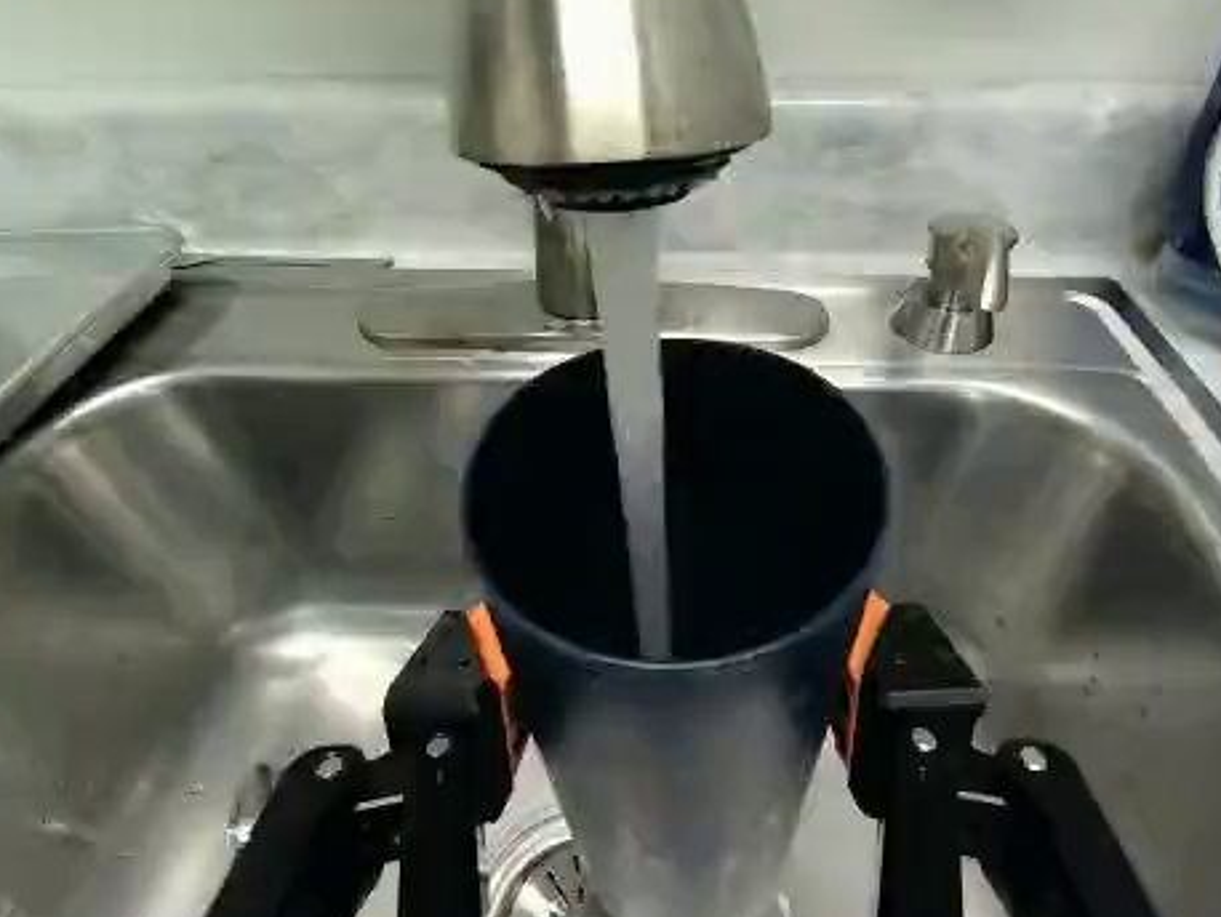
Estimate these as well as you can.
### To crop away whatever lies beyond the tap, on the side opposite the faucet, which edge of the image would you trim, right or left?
Right

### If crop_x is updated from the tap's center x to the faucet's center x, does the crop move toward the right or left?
Left

